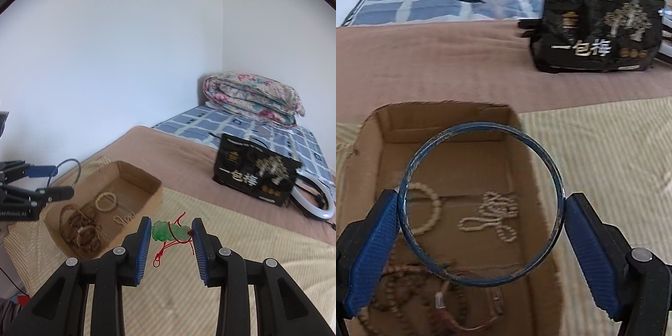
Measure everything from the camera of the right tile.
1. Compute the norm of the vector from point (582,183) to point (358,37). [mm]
approximately 482 millimetres
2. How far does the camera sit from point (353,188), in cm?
approximately 25.5 centimetres
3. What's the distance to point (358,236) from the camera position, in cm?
approximately 8.3 centimetres
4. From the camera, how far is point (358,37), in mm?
approximately 472 millimetres
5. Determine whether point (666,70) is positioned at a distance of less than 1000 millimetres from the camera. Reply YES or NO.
YES
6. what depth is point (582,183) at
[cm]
approximately 34.3 centimetres
